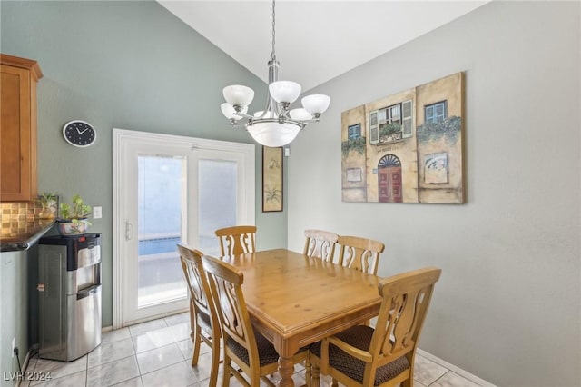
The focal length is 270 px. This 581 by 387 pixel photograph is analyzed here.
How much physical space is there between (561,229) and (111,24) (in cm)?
422

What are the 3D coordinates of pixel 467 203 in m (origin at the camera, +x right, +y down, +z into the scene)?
(1.37, 0.08, 2.11)

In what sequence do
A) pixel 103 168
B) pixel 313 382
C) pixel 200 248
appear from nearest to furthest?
pixel 313 382 → pixel 103 168 → pixel 200 248

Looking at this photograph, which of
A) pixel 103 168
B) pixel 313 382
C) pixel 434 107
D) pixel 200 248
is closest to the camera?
pixel 313 382

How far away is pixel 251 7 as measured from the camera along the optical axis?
9.12 ft

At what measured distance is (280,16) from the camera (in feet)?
9.10

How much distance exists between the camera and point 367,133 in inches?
113

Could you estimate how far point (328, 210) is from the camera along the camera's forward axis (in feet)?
11.4

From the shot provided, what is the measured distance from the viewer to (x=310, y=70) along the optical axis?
3.43 metres

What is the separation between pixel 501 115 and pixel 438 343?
1875mm

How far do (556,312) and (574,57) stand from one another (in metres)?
1.56

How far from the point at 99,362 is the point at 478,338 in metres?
3.07

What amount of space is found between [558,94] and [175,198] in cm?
348

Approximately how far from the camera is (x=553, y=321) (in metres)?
1.70

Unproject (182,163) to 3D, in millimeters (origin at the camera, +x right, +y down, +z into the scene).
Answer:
(-1304, -369, 3287)

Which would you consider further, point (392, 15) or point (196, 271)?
point (392, 15)

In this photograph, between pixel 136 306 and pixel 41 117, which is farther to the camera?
pixel 136 306

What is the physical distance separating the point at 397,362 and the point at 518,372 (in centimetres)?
104

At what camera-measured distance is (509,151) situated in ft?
6.17

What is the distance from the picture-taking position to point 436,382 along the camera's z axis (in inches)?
80.9

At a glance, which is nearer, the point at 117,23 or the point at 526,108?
the point at 526,108

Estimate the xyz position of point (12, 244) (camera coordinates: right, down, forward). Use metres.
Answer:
(-1.40, 0.26, 1.36)

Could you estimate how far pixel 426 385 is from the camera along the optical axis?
79.8 inches
